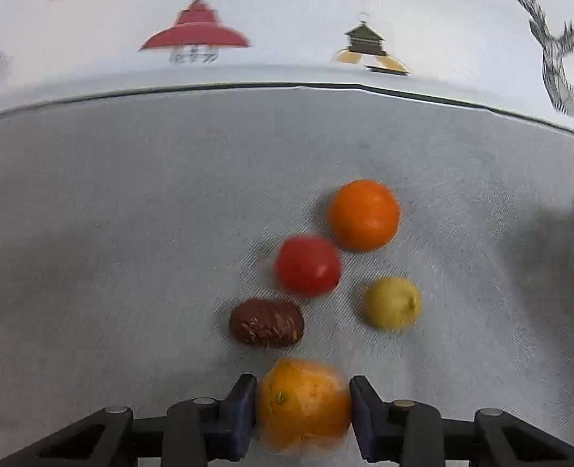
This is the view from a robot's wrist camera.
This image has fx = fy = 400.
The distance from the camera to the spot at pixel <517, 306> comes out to 7.8 in.
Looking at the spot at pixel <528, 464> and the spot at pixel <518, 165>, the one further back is the spot at pixel <518, 165>.
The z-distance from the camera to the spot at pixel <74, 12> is 10.1 in.
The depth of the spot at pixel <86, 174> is 8.0 in.
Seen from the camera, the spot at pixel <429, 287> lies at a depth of 7.7 in.
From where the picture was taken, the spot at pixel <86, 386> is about 5.8 in away.
